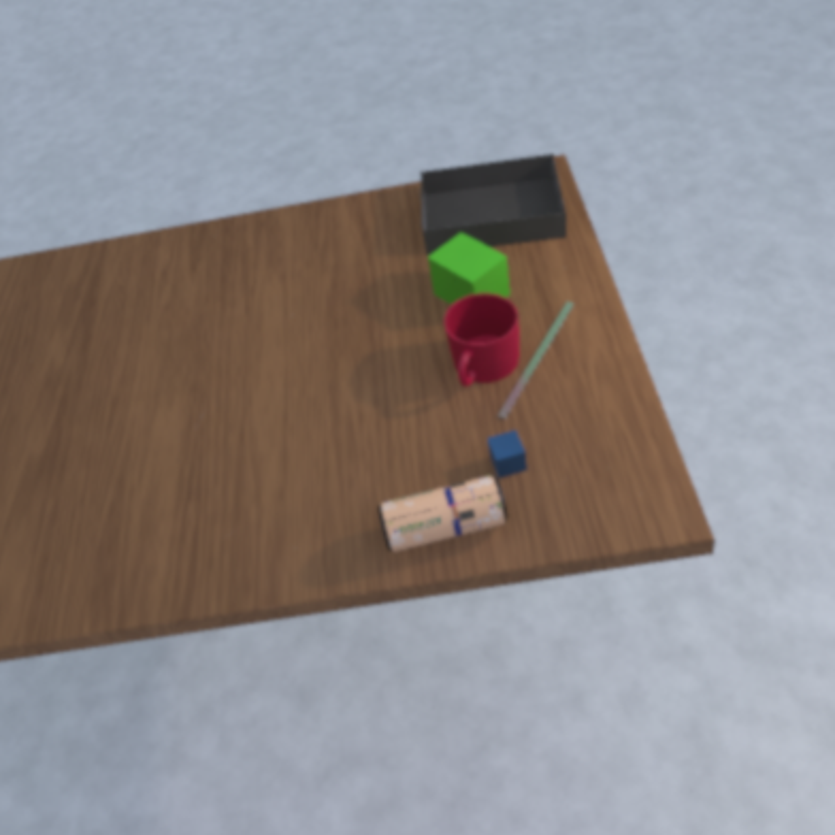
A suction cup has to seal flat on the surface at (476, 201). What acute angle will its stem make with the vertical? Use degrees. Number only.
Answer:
0
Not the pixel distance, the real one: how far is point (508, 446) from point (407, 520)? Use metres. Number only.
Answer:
0.151
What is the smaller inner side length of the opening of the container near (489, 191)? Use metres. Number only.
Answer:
0.142
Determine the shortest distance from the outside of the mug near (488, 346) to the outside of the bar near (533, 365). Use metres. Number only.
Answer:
0.014
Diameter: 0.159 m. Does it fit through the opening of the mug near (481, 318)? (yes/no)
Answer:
no
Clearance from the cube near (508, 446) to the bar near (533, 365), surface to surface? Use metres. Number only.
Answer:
0.046
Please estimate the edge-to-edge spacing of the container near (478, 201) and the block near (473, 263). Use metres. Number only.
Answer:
0.043
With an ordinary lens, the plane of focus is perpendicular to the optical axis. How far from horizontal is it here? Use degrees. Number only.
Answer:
41
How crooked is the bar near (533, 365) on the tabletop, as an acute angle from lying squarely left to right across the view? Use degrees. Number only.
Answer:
61
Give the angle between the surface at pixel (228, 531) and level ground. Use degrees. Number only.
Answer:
0
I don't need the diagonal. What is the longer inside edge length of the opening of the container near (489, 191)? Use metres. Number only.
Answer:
0.198
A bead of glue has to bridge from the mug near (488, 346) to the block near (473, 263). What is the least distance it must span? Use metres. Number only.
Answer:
0.027
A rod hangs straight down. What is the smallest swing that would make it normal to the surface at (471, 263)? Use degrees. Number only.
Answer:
0
